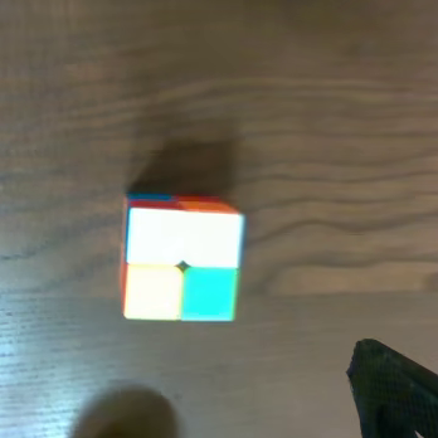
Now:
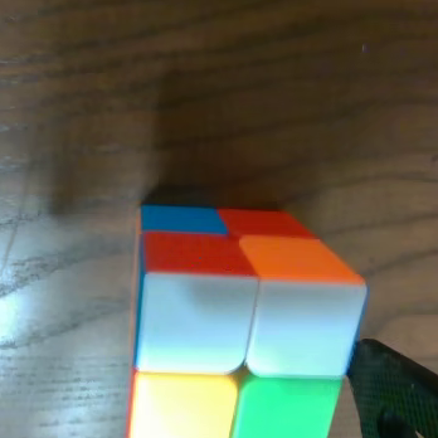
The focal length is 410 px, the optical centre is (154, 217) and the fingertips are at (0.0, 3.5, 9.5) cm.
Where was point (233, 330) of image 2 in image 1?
[177, 240]
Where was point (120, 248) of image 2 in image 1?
[109, 222]
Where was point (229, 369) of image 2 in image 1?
[176, 263]
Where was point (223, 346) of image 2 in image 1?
[173, 249]
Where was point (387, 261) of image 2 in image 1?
[275, 230]
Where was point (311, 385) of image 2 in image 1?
[221, 272]
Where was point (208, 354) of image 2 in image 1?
[165, 253]
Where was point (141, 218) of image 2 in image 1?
[124, 198]
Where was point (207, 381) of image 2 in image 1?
[165, 269]
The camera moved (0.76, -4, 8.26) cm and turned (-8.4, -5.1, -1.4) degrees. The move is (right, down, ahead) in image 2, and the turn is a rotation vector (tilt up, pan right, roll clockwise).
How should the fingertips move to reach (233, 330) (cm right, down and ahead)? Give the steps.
Same point in image 1: (177, 240)
Lens distortion: small
With the camera's turn undone = (177, 240) rotated by (8.4, 5.1, 1.4) degrees = (214, 181)
Disparity in y = 181 - 330 = -149 px
Pixels from centre = 181 - 217 = -36 px
Depth = (focal length * move down - pixels from centre * move ahead) / disparity = (410 * (-4) - (-36) * 8.26) / (-149) = (-1640 - (-297.36)) / (-149) = -1342.64 / (-149) = 9.0 cm
Right of the camera = (x - centre x) * depth / focal length = (233 - 154) * 9.0 / 410 = 1.7 cm
Down from the camera = (y - centre y) * depth / focal length = (330 - 217) * 9.0 / 410 = 2.5 cm
From the fingertips = (right, down, depth) - fingertips = (1.7, 2.5, 9.0) - (0.0, 3.5, 9.5) = (1.7, -1.0, -0.5) cm
Between the fingers? maybe
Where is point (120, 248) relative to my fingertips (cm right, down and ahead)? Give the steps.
Same point in image 1: (109, 222)
Lens distortion: small
With the camera's turn undone = (109, 222) rotated by (8.4, 5.1, 1.4) degrees = (146, 161)
Disparity in y = 161 - 248 = -87 px
Pixels from centre = 161 - 217 = -56 px
Depth = (focal length * move down - pixels from centre * move ahead) / disparity = (410 * (-4) - (-56) * 8.26) / (-87) = (-1640 - (-462.56)) / (-87) = -1177.44 / (-87) = 13.5 cm
Right of the camera = (x - centre x) * depth / focal length = (120 - 154) * 13.5 / 410 = -1.1 cm
Down from the camera = (y - centre y) * depth / focal length = (248 - 217) * 13.5 / 410 = 1.0 cm
From the fingertips = (right, down, depth) - fingertips = (-1.1, 1.0, 13.5) - (0.0, 3.5, 9.5) = (-1.1, -2.5, 4.0) cm
Between the fingers? no
